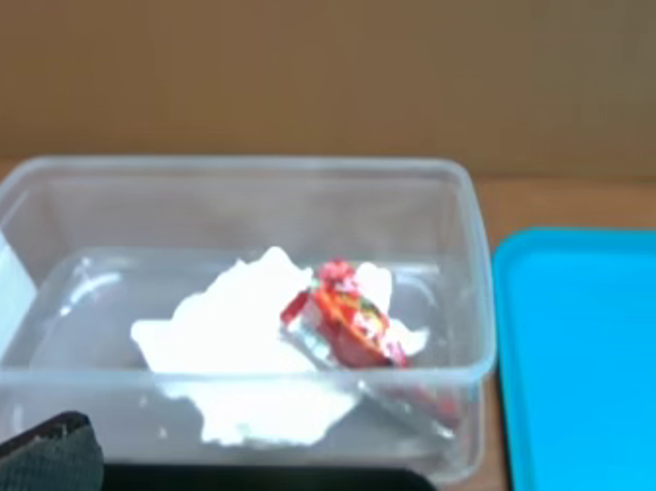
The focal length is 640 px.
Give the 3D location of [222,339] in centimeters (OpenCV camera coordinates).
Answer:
(-6.9, 6.2, 43.9)

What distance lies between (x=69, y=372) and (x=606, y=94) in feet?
1.52

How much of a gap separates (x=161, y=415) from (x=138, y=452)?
36mm

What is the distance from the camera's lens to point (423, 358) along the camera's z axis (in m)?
0.44

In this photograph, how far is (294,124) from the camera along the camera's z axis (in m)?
0.60

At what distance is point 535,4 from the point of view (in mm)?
487

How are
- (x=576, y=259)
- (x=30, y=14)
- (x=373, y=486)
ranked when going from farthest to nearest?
(x=30, y=14) → (x=576, y=259) → (x=373, y=486)

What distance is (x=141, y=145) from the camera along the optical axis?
0.64m

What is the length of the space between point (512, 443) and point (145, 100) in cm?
43.6

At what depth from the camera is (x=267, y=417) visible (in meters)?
0.36

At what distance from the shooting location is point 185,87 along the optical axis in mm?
587

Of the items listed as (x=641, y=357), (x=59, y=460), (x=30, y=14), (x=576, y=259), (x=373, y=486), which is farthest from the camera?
(x=30, y=14)

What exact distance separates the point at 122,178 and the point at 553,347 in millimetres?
330

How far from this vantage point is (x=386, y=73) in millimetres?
547

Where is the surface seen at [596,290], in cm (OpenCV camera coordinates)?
(21.2, 3.6, 48.3)

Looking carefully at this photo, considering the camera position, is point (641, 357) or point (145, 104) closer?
point (641, 357)

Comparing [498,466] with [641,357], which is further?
[641,357]

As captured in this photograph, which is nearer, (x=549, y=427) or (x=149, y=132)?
(x=549, y=427)

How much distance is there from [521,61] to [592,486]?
13.34 inches

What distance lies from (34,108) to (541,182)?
0.48 metres

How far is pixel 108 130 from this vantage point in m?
0.63

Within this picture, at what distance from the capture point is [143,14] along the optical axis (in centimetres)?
54.3

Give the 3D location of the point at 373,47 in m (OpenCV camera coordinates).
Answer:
(0.039, -0.167, 0.533)
